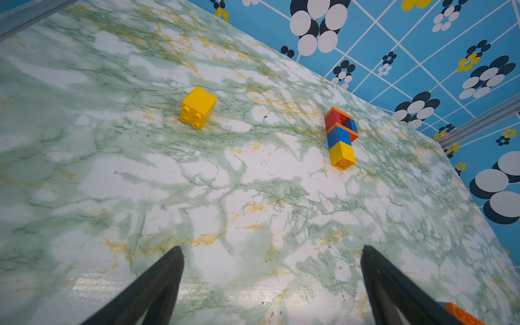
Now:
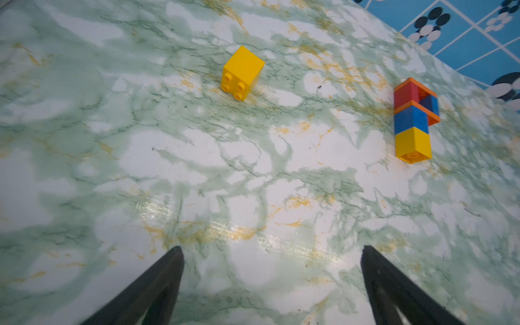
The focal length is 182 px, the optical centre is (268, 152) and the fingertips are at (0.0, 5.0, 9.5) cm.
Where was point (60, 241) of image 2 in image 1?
[10, 267]
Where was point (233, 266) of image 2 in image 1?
[197, 270]
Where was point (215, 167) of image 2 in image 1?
[177, 184]
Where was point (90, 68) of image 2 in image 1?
[51, 106]
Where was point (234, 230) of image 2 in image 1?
[197, 238]
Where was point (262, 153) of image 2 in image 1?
[219, 169]
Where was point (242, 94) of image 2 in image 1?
[199, 123]
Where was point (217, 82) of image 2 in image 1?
[176, 115]
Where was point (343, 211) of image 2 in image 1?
[293, 212]
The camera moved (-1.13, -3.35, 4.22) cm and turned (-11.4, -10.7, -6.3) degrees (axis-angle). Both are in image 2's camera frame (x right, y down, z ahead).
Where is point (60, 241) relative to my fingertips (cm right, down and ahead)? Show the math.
In image 1: (10, 267)
Lens distortion: small
With the camera's turn undone = (10, 267) rotated by (11.4, 10.7, 6.3) degrees = (99, 186)
Shift in y = 186 − 241 = -55 px
Pixels from centre = 186 − 152 = 34 px
Depth = (focal length × move down − pixels from centre × move ahead) / shift = (182 × (-3.35) − 34 × 4.22) / (-55) = (-609.7 − 143.48) / (-55) = -753.18 / (-55) = 13.7 cm
Right of the camera ≈ -15.7 cm
Down from the camera ≈ 6.3 cm
Offset = (right, down, depth) − fingertips = (-15.7, 6.3, 13.7) − (0.0, 5.0, 9.5) = (-15.7, 1.3, 4.2) cm
Is that point where the fingertips would close? no
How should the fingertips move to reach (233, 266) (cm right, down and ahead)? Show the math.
In image 1: (197, 270)
Lens distortion: small
With the camera's turn undone = (197, 270) rotated by (11.4, 10.7, 6.3) degrees = (230, 214)
Shift in y = 214 − 266 = -52 px
Pixels from centre = 214 − 152 = 62 px
Depth = (focal length × move down − pixels from centre × move ahead) / shift = (182 × (-3.35) − 62 × 4.22) / (-52) = (-609.7 − 261.64) / (-52) = -871.34 / (-52) = 16.8 cm
Right of the camera ≈ -3.2 cm
Down from the camera ≈ 9.9 cm
Offset = (right, down, depth) − fingertips = (-3.2, 9.9, 16.8) − (0.0, 5.0, 9.5) = (-3.2, 4.9, 7.3) cm
Is that point where the fingertips would close? no
